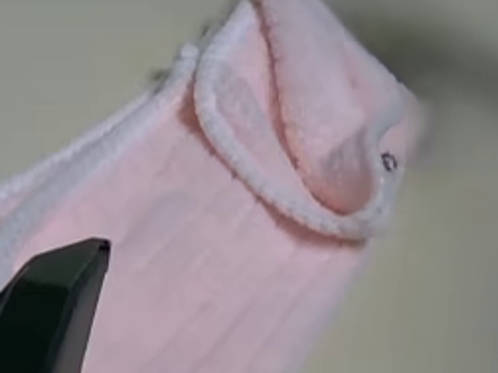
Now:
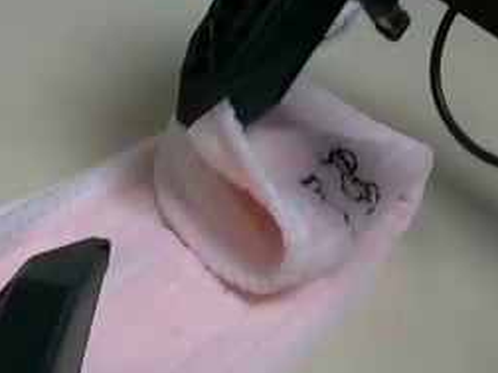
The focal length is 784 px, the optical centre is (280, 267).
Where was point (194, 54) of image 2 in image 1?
moved
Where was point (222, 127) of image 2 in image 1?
moved
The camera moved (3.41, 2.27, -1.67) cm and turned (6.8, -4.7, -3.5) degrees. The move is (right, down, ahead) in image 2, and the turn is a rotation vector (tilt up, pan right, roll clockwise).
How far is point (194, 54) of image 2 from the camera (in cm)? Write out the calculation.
Match in image 1: it moved, so can't triangulate
Estimated depth ≈ 29.5 cm
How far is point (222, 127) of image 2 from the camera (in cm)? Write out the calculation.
Match in image 1: it moved, so can't triangulate
Estimated depth ≈ 29.3 cm
